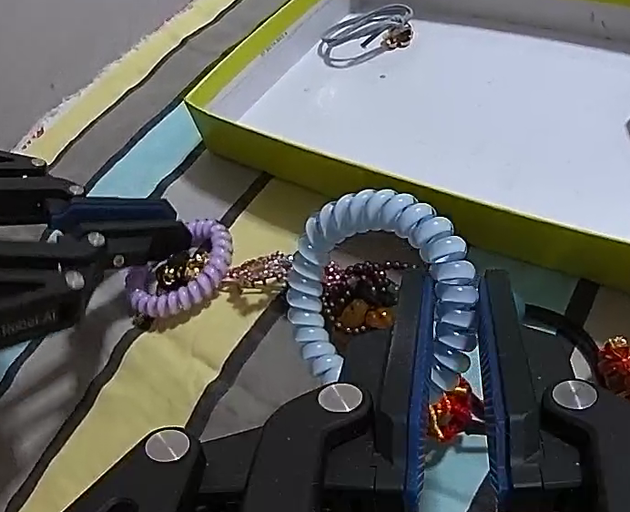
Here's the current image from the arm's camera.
3D dist point (67, 28) to point (421, 155)	126.0 centimetres
3D dist point (204, 29) to point (481, 210)	28.6 centimetres
3D dist point (235, 409) to point (245, 20)	28.0 centimetres
point (245, 20) distance to camera	37.2 centimetres
point (363, 5) depth estimate	33.1 centimetres
deeper object, point (67, 28) vs point (235, 409)	point (67, 28)
